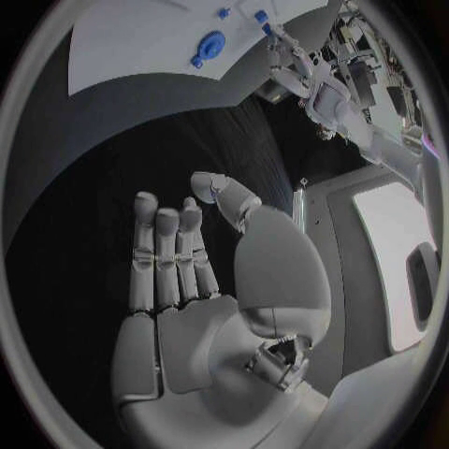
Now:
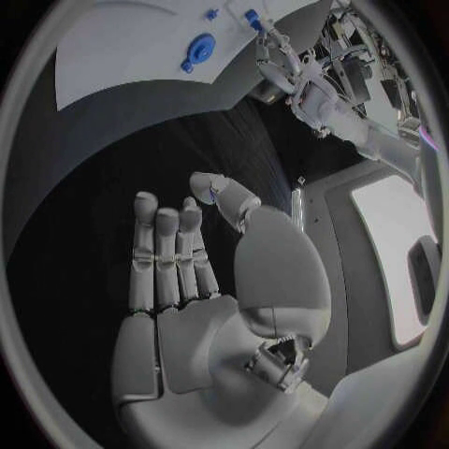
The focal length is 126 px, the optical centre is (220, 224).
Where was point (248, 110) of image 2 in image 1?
[253, 108]
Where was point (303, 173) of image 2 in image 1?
[306, 174]
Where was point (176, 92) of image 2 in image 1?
[184, 86]
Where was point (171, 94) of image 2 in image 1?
[179, 88]
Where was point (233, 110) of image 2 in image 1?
[238, 108]
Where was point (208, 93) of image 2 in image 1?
[215, 89]
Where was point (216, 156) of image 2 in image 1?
[220, 153]
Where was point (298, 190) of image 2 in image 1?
[300, 191]
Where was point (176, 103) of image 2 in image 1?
[183, 97]
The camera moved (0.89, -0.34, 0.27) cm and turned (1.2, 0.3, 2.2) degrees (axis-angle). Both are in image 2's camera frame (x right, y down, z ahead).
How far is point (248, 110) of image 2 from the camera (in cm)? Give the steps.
Match in image 1: (253, 108)
Lens distortion: too large to triangulate
Estimated depth ~ 175.7 cm
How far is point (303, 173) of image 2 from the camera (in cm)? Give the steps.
Match in image 1: (306, 174)
Lens distortion: too large to triangulate
Estimated depth ~ 281.8 cm
